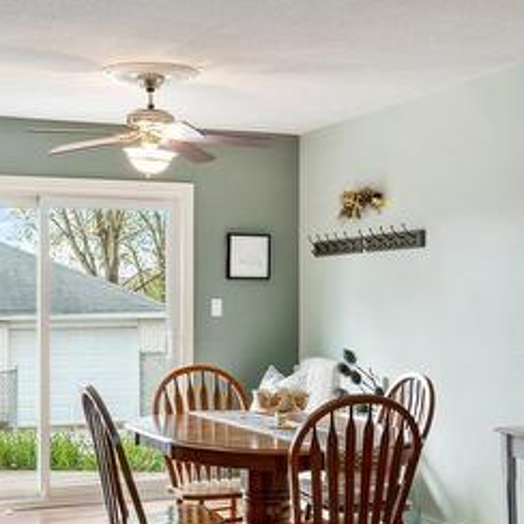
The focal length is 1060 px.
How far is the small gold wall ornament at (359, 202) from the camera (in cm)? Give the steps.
Edges: (339, 207), (386, 197)
Real span ≈ 28.3 cm
Apparent span = √((386 - 339)² + (207 - 197)²) = 48 px
Depth = focal length × real span / apparent span = 1060 × 28.3 / 48 = 625.0 cm
